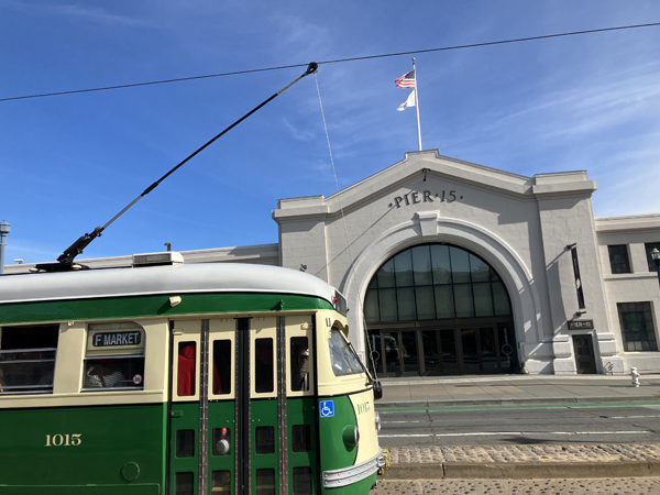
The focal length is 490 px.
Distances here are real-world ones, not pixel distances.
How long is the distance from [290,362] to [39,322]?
9.56 feet

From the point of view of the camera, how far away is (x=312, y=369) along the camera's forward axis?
524 cm

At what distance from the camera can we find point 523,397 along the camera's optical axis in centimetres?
1527

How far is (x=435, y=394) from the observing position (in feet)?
56.7

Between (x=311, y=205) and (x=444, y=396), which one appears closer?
(x=444, y=396)

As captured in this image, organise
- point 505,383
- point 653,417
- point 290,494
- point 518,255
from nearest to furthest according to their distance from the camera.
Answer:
point 290,494
point 653,417
point 505,383
point 518,255

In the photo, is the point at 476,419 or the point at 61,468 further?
the point at 476,419

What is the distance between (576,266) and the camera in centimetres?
2283

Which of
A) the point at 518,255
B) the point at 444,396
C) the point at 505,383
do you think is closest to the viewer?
the point at 444,396

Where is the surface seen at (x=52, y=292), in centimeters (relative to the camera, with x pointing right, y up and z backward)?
(-321, -52, -562)

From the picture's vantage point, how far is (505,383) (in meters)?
20.0

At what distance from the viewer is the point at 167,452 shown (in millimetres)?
5074

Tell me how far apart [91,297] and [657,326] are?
25237mm

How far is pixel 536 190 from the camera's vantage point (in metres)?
23.8

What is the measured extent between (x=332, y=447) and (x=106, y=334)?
9.15ft

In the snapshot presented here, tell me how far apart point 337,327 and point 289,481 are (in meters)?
1.78

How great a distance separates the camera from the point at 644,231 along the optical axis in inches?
930

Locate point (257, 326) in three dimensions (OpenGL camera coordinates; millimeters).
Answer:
(-798, -871, -5379)

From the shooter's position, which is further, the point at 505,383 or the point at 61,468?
the point at 505,383

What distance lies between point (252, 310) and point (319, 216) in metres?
20.2

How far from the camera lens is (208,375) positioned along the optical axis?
17.2 ft

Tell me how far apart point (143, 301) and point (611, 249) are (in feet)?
80.3

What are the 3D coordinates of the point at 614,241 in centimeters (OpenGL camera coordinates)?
(1397, 30, -2386)
